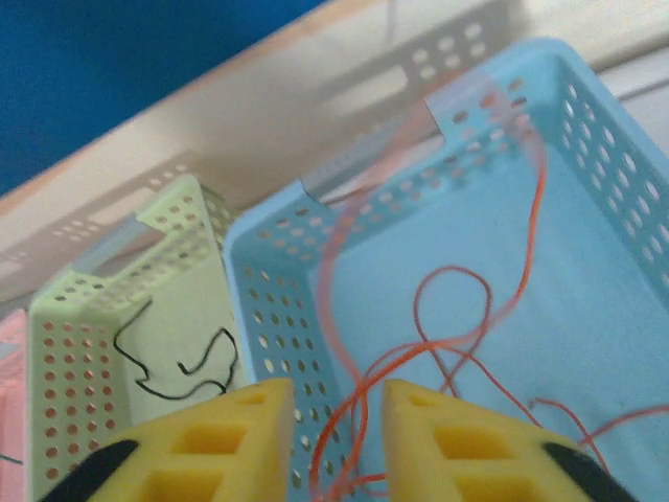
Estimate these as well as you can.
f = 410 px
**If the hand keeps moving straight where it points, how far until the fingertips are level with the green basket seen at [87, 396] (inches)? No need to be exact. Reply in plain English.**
7 inches forward.

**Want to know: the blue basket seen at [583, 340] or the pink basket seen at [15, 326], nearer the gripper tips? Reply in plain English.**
That would be the blue basket.

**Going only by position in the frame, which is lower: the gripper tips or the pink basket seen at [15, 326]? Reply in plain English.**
In the frame, the gripper tips appear lower than the pink basket seen at [15, 326].

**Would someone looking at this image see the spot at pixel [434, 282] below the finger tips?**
No.

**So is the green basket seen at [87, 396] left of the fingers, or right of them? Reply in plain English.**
Confirmed: left.

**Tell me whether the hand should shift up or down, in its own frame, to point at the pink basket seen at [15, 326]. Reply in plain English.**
In the tool frame, pointing straight at the pink basket seen at [15, 326] requires the gripper to move down.

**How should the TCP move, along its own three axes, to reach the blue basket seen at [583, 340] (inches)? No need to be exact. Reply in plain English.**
It's 5 inches right, 3 inches down and 4 inches forward.

